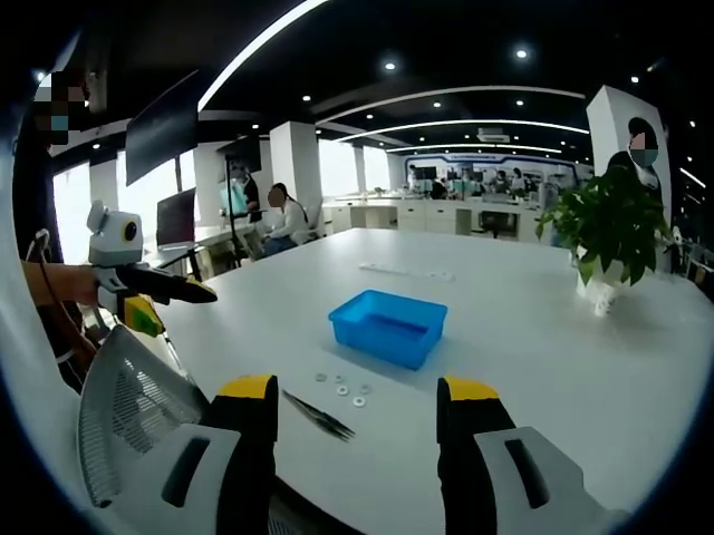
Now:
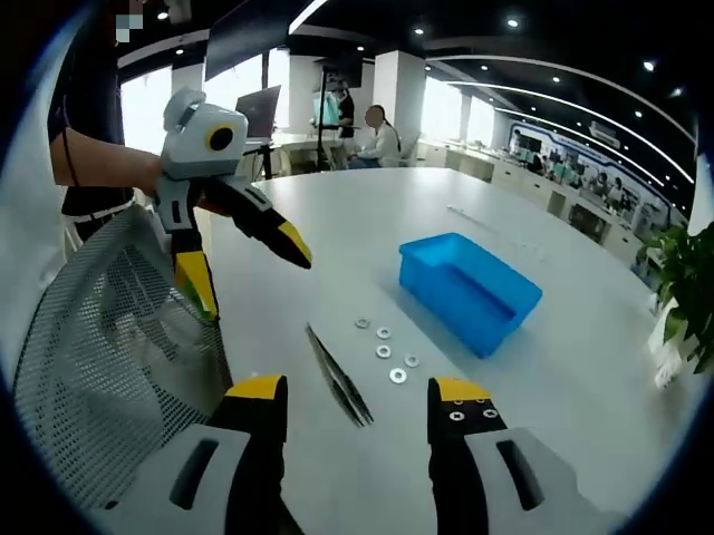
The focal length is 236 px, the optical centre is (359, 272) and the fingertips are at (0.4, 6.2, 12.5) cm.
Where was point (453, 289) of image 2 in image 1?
[378, 331]
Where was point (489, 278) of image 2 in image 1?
[404, 313]
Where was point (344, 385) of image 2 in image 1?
[325, 419]
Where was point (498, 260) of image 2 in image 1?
[407, 298]
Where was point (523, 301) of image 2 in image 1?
[435, 319]
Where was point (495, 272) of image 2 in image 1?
[408, 307]
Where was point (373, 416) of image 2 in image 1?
[353, 431]
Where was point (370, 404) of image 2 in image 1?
[348, 424]
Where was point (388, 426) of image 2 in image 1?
[367, 435]
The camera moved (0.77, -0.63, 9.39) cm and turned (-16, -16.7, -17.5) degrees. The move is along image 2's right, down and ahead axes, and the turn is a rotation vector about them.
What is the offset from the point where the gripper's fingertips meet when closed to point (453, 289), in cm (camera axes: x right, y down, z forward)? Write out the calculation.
Match in image 1: (378, 331)
Lens distortion: too large to triangulate
Depth ~ 23.3 cm
Right of the camera ~ 9.9 cm
Down from the camera ~ 1.7 cm
From the fingertips = (right, down, depth) - fingertips = (9.9, 1.7, 23.3) - (0.4, 6.2, 12.5) = (9.5, -4.5, 10.8) cm
Between the fingers? no
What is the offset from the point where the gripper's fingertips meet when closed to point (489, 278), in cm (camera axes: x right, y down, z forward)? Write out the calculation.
Match in image 1: (404, 313)
Lens distortion: too large to triangulate
Depth ~ 30.0 cm
Right of the camera ~ 18.5 cm
Down from the camera ~ 0.8 cm
From the fingertips = (right, down, depth) - fingertips = (18.5, 0.8, 30.0) - (0.4, 6.2, 12.5) = (18.1, -5.4, 17.5) cm
Between the fingers? no
